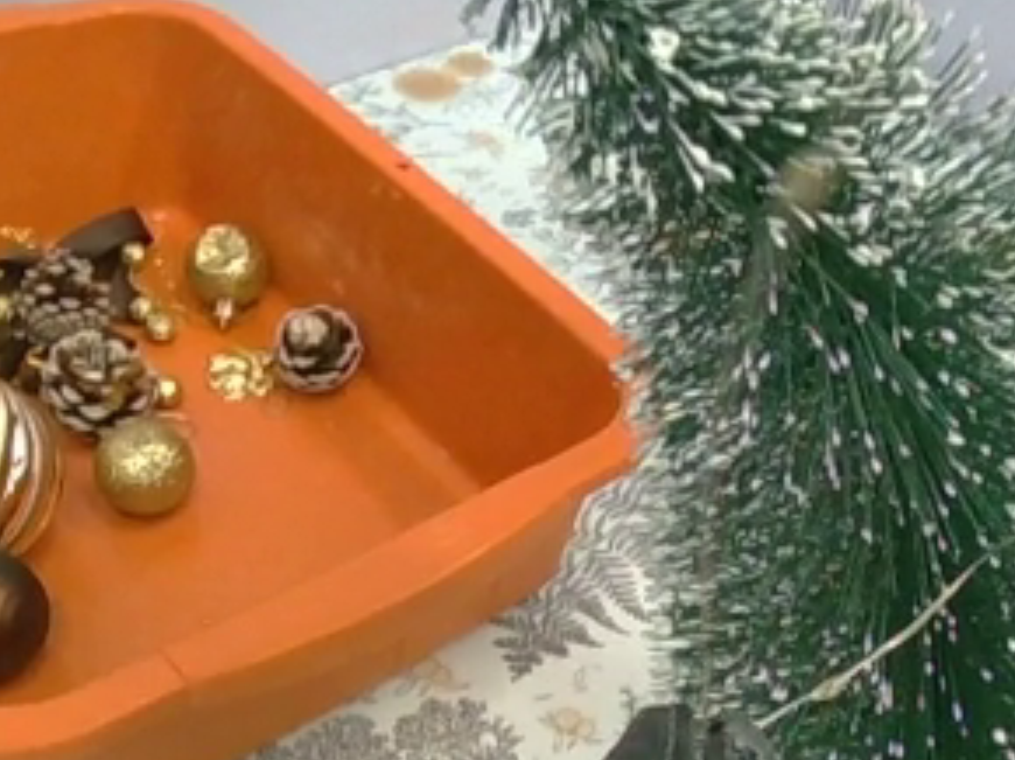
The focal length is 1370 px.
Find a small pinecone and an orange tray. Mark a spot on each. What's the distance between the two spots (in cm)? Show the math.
Small pinecone: pixel (323, 348), depth ≈ 60.1 cm
Orange tray: pixel (292, 548), depth ≈ 55.8 cm
Offset in the image plane ≈ 8.8 cm
Depth offset = 60.1 − 55.8 = 4.3 cm
Total distance = √(offset in the image plane² + depth offset²) = √(8.8² + 4.3²) = 9.8 cm
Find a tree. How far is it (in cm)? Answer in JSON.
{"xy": [936, 541], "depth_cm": 18.8}
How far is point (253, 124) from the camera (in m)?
0.629
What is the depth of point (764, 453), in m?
0.179
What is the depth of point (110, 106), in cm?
64.6
